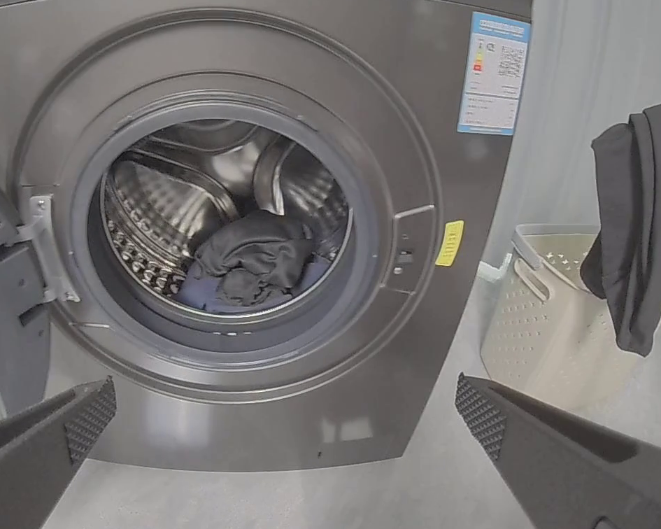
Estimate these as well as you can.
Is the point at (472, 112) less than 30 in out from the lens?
Yes.
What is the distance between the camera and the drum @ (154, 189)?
About 0.611 m.
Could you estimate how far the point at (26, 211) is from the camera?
About 0.292 m.
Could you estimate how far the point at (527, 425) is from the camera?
About 0.076 m.
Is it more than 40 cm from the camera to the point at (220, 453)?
Yes.
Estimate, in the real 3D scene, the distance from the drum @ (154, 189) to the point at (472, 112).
About 0.549 m.
